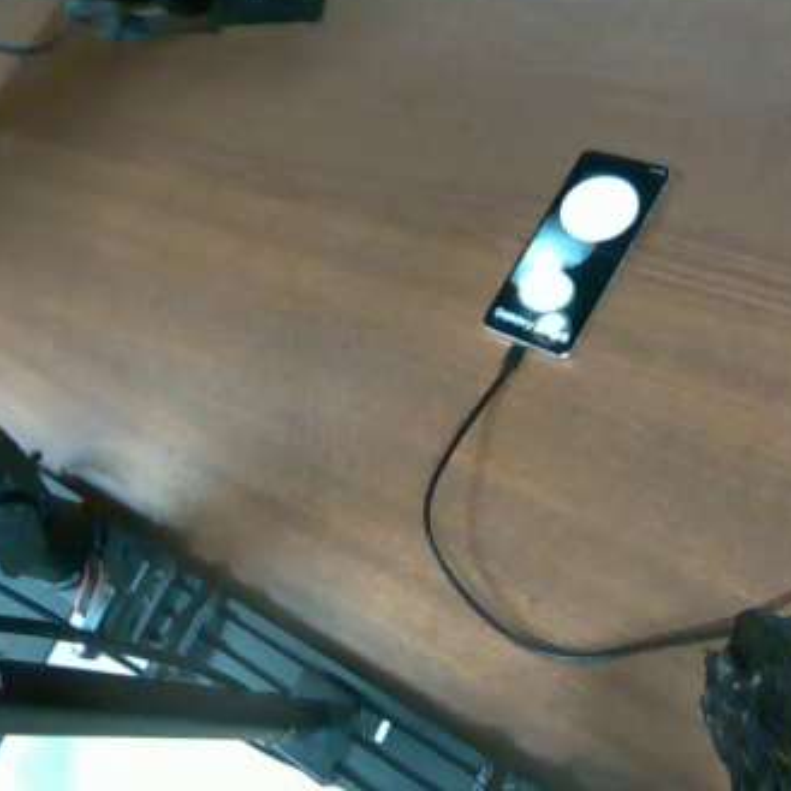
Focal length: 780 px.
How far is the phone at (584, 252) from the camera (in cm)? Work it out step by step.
Real span ≈ 6.9 cm
Edge pixels: (538, 226), (615, 270)
Apparent span = √((615 − 538)² + (270 − 226)²) = 89 px
Depth = focal length × real span ÷ apparent span = 780 × 6.9 ÷ 89 = 60.5 cm
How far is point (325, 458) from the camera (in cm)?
58.8
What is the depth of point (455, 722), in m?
0.472
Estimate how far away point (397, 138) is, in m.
0.702
